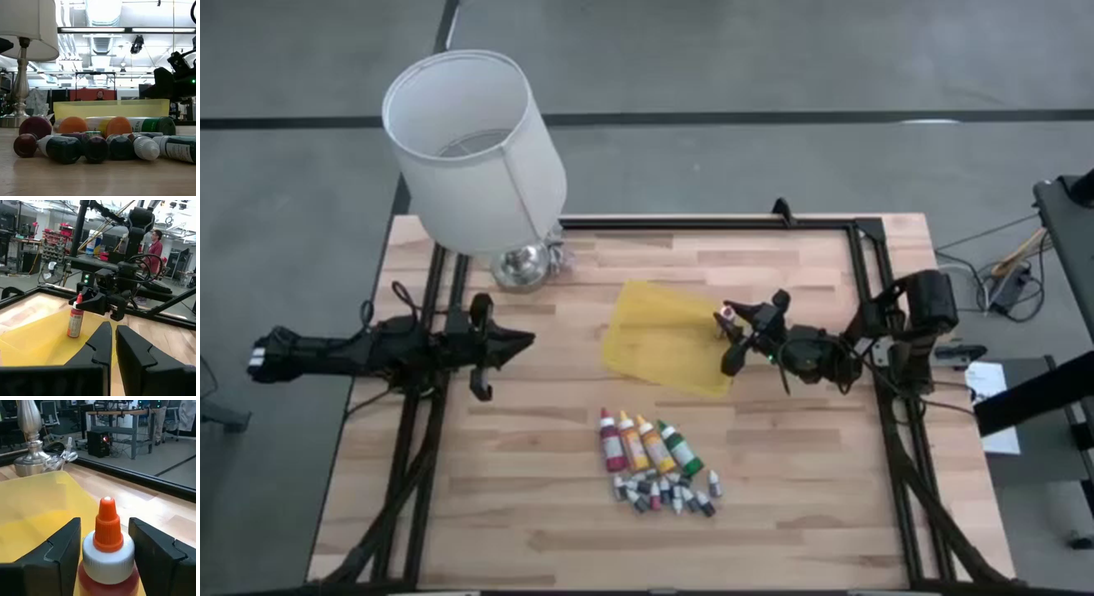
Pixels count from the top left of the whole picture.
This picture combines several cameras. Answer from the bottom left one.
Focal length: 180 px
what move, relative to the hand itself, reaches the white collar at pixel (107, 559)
Left: 0.003 metres / down: 0.002 metres / back: 0.028 metres.
